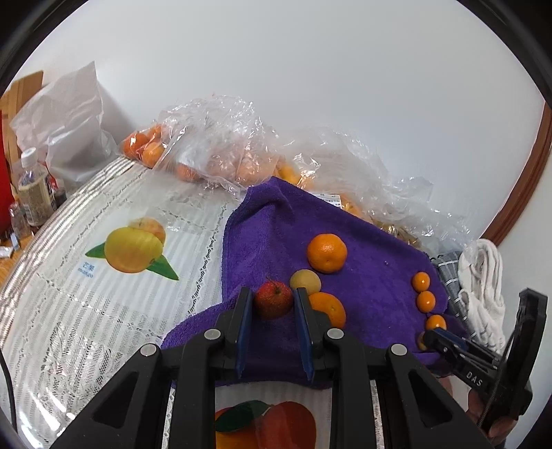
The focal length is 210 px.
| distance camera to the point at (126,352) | 10 centimetres |
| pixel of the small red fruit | (272,298) |
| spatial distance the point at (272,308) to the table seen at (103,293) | 13 centimetres |
